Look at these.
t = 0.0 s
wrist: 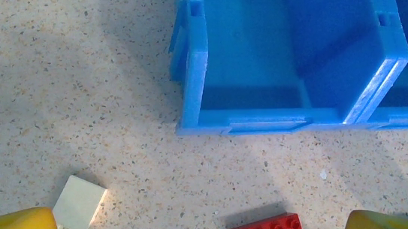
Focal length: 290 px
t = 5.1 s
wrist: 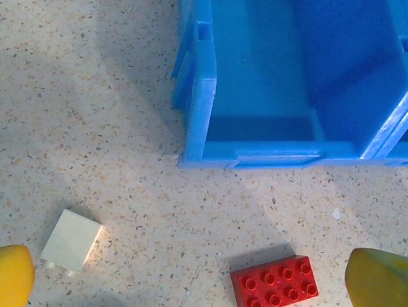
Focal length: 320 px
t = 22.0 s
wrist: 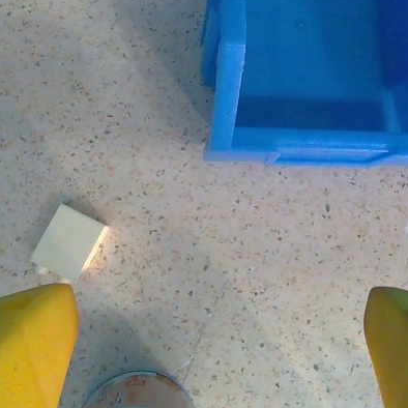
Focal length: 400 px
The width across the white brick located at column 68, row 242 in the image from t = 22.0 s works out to 3.4 cm.
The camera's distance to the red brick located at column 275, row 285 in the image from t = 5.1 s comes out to 24.9 cm.
